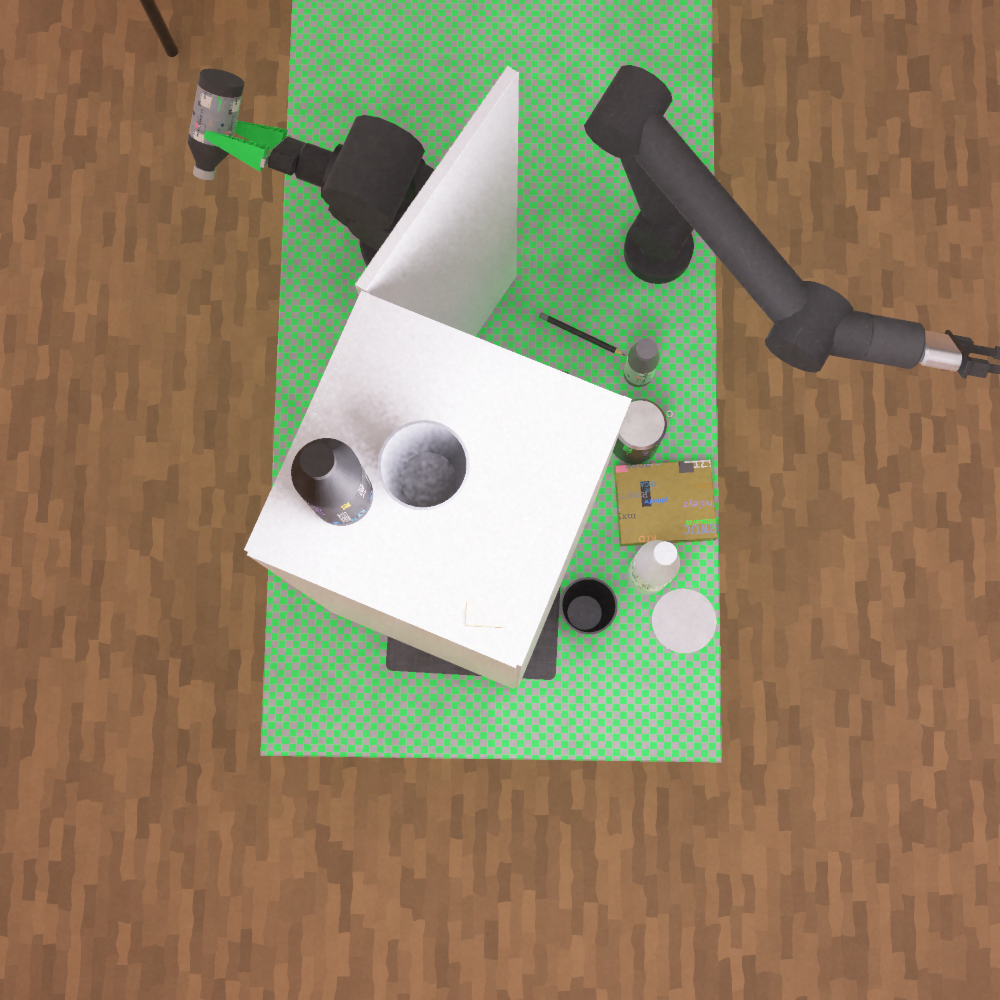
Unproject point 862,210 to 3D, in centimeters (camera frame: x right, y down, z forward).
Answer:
(78.2, -62.4, 297.8)

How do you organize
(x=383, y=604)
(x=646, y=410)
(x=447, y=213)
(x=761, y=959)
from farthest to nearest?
(x=761, y=959), (x=646, y=410), (x=447, y=213), (x=383, y=604)

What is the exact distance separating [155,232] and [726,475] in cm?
133.0

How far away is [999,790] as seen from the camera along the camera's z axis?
2771mm

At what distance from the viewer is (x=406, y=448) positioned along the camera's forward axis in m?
1.34

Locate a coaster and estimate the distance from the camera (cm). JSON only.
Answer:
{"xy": [684, 621], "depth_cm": 198.7}

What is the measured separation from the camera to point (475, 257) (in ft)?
5.76

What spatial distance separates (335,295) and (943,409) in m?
1.45

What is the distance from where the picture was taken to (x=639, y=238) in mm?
1953

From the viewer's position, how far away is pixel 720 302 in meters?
2.95

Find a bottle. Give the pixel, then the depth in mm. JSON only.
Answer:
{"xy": [213, 118], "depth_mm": 1894}

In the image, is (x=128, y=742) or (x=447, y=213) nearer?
(x=447, y=213)

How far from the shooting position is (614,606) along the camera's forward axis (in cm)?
188.8

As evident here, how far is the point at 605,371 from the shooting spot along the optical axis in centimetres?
205.4

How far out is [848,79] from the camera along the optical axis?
3.03 meters

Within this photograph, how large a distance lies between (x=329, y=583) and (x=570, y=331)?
829mm

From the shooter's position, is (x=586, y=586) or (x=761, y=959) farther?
(x=761, y=959)

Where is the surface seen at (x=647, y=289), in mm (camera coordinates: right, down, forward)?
(222, -316, 2074)

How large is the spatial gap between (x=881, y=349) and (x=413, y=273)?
1.964ft
